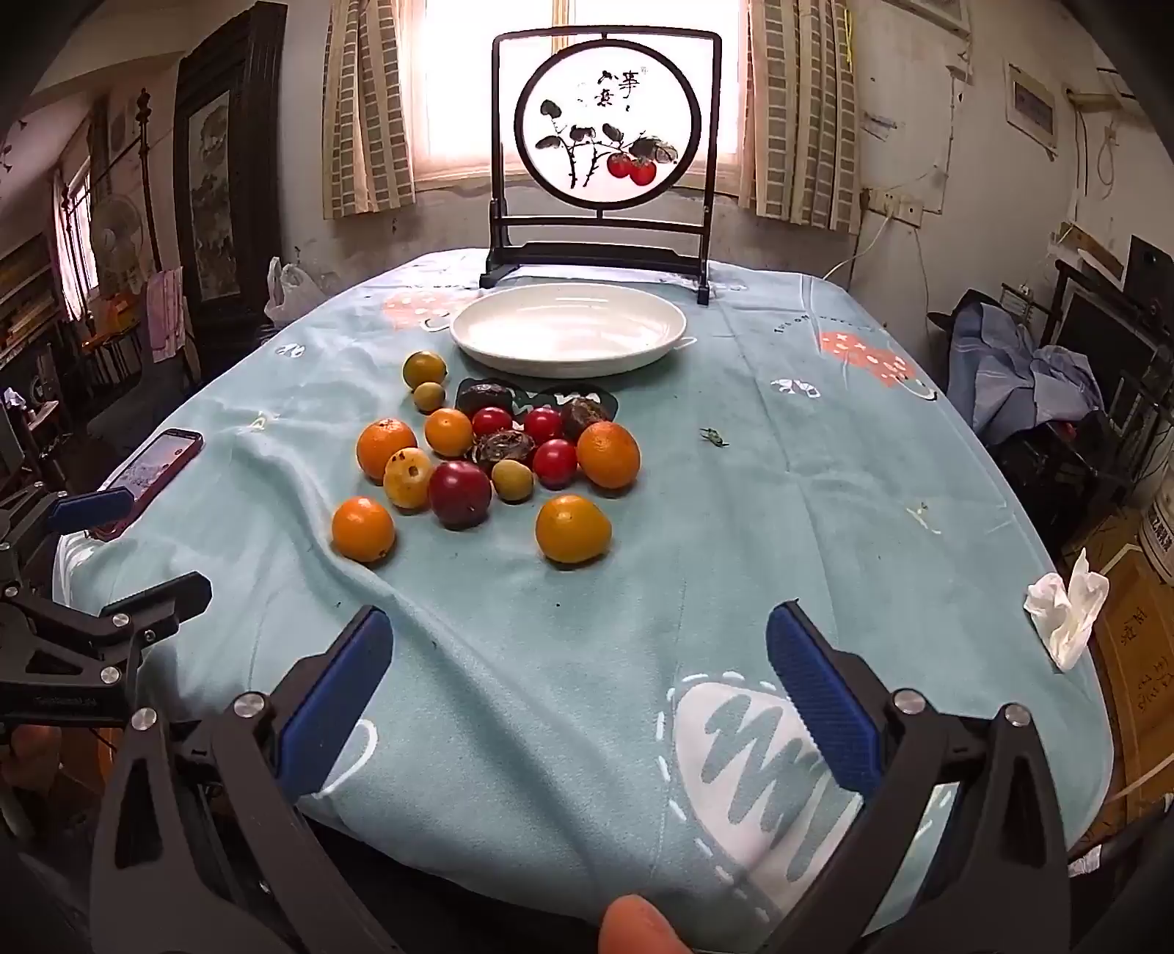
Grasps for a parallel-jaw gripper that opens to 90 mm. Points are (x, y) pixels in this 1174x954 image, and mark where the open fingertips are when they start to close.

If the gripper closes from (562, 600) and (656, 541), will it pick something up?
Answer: No

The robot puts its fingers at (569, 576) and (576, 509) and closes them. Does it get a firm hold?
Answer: Yes

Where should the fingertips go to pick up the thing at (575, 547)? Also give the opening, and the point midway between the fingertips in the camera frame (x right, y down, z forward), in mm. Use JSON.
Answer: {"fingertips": [[525, 570], [606, 509]], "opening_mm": 65, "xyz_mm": [-8, 33, 253]}

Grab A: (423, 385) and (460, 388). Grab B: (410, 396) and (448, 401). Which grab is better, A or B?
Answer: B

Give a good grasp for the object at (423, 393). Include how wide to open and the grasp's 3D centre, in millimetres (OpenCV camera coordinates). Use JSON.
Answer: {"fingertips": [[400, 399], [461, 395]], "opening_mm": 58, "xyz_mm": [-135, -73, 381]}

